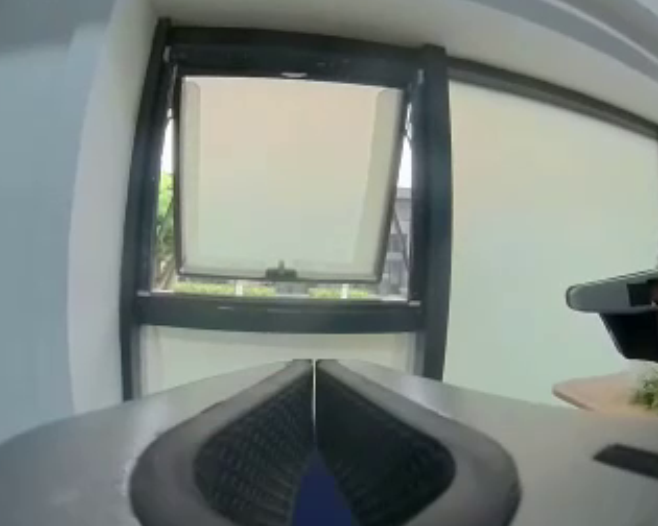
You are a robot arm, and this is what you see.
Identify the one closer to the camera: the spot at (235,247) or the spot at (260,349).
the spot at (260,349)
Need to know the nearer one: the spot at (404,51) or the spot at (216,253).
the spot at (404,51)
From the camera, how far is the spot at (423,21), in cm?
around 70.5 centimeters
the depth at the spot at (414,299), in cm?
around 93.4 centimeters
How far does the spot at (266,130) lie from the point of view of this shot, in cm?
around 93.3 centimeters
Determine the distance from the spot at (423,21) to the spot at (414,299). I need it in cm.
around 80.2 centimeters
